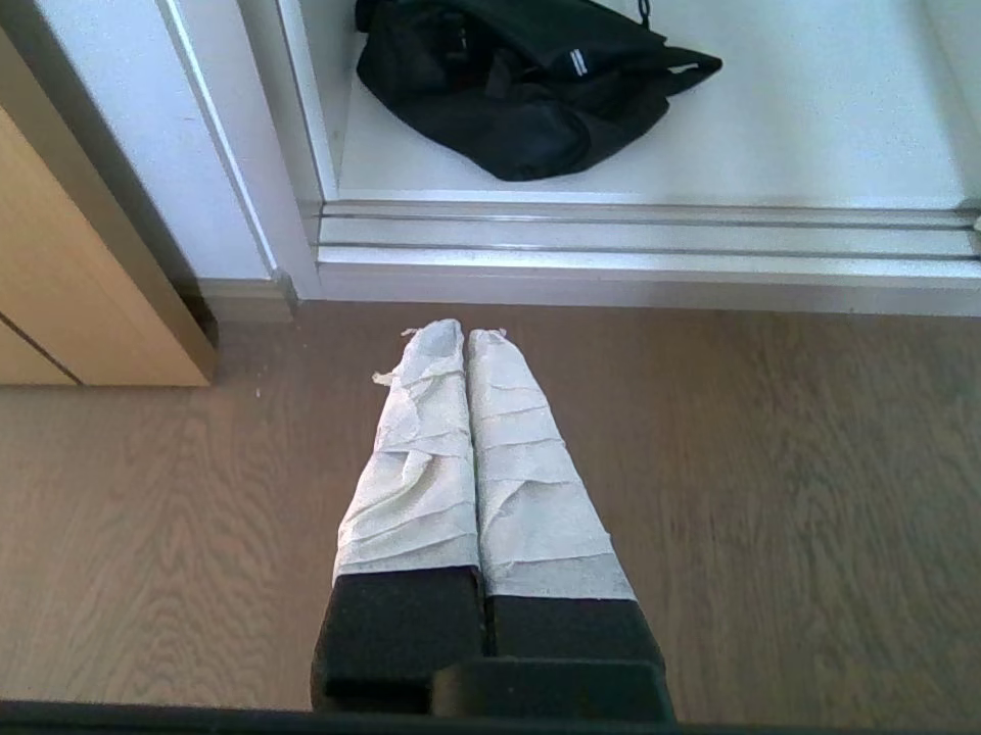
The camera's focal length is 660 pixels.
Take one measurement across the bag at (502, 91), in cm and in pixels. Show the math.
Physical size ≈ 39.4 cm
Opposite edges: (369, 91), (686, 91)
Apparent size = 686 − 369 = 317 px
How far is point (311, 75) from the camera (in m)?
0.647
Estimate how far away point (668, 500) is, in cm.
70.8
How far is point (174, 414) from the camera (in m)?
0.787
